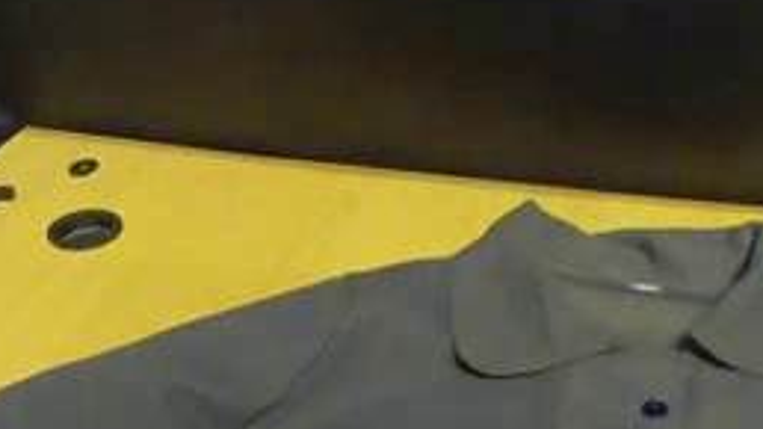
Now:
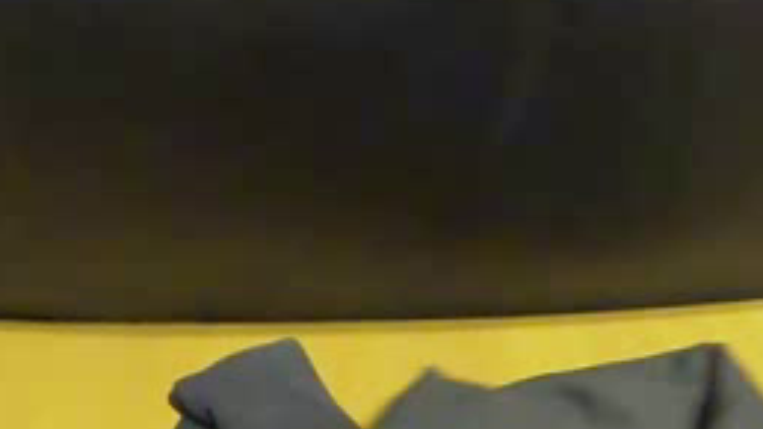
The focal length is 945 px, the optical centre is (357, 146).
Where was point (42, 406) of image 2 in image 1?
[236, 206]
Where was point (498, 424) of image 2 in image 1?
[575, 257]
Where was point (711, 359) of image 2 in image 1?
[755, 234]
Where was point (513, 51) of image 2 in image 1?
out of view
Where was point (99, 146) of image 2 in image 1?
[308, 8]
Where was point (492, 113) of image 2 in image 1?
[591, 8]
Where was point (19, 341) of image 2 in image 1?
[227, 165]
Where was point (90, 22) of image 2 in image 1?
out of view
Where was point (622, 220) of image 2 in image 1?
[695, 110]
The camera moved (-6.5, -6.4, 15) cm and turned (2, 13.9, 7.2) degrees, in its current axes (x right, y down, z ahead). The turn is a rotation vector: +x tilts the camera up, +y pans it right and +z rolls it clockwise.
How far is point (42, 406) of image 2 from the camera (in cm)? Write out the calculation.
In image 1: (236, 206)
Lens distortion: too large to triangulate
Depth by eye ~ 45.8 cm
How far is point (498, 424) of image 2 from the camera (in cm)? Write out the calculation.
In image 1: (575, 257)
Lens distortion: too large to triangulate
Depth by eye ~ 42.8 cm
